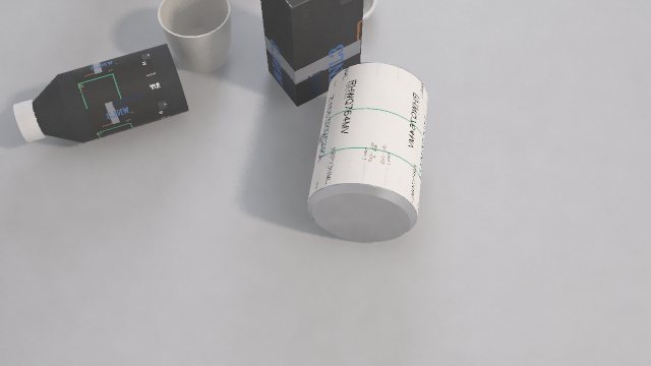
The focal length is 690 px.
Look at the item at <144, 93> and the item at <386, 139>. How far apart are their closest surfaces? approximately 4.2 inches
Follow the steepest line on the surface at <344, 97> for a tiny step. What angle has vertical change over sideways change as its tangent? approximately 37°
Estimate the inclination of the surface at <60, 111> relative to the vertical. approximately 41°
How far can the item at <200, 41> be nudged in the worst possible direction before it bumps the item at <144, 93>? approximately 0.2 inches
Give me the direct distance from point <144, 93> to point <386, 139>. approximately 7.3 inches
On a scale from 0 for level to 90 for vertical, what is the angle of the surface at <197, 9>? approximately 83°
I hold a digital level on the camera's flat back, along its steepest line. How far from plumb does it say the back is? approximately 58°
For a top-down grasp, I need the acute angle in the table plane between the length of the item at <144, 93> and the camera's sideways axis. approximately 22°
